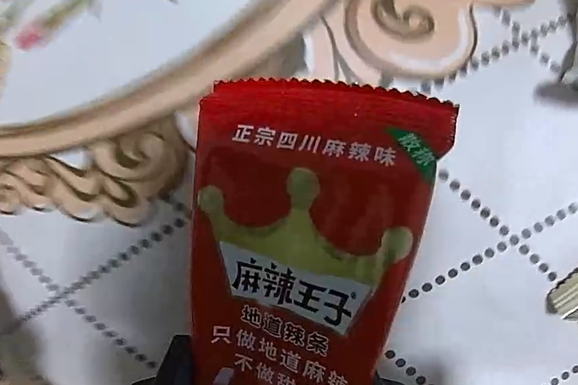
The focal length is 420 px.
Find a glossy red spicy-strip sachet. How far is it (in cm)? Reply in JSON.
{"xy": [302, 281], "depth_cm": 8.1}
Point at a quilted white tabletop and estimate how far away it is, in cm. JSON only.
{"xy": [503, 256], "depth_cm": 12.7}
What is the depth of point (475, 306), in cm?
13.0
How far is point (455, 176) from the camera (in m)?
0.13
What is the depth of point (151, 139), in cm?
13.8
